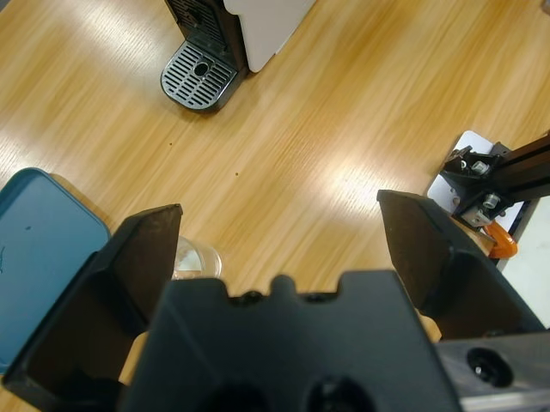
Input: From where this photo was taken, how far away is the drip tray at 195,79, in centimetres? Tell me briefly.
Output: Measured from the camera, the drip tray at 195,79 is 32 cm away.
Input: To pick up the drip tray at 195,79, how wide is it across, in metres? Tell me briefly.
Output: The width across the drip tray at 195,79 works out to 0.09 m.
